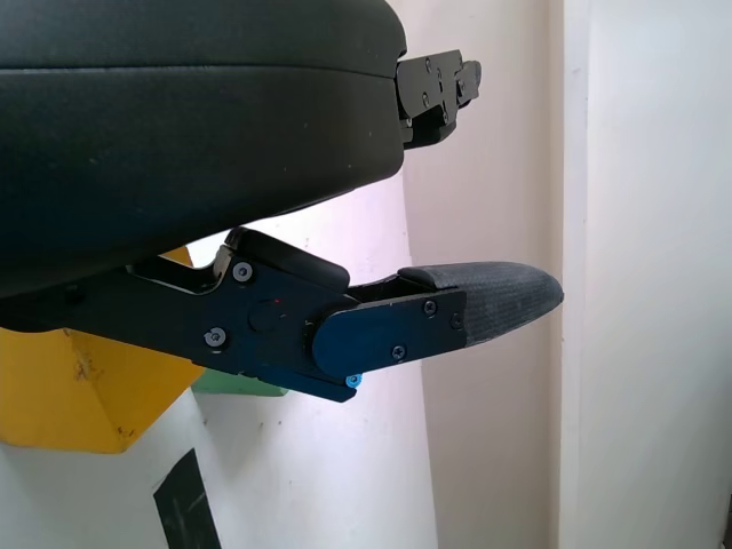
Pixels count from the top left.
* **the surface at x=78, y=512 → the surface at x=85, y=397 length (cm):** 6.9
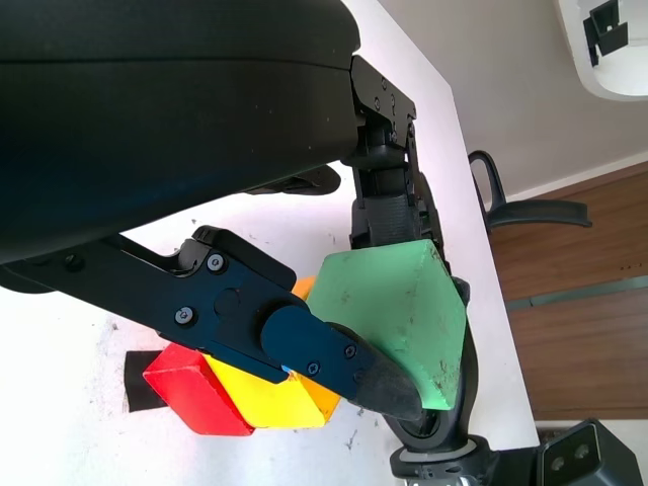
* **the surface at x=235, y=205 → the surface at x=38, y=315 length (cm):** 12.4
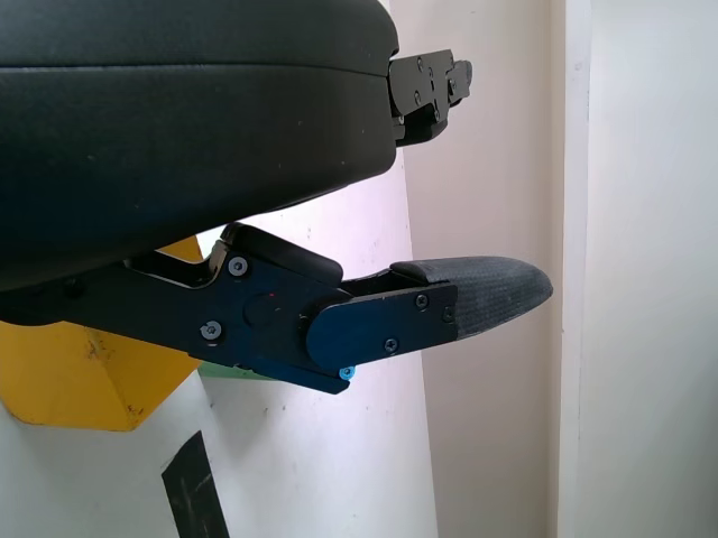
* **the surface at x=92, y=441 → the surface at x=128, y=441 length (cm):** 1.8
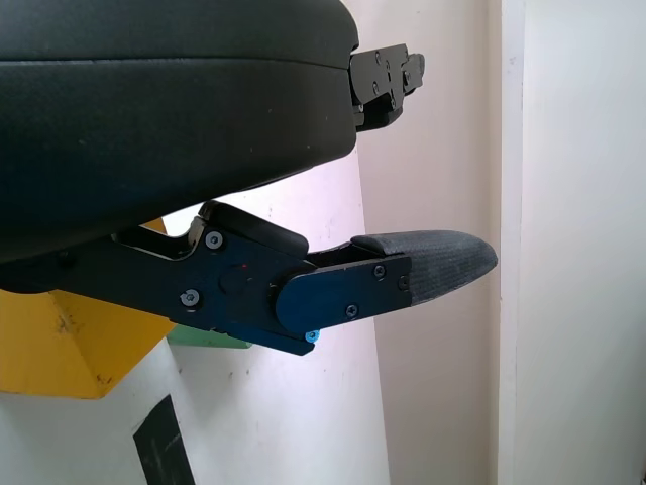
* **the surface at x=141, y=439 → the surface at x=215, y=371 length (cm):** 6.8
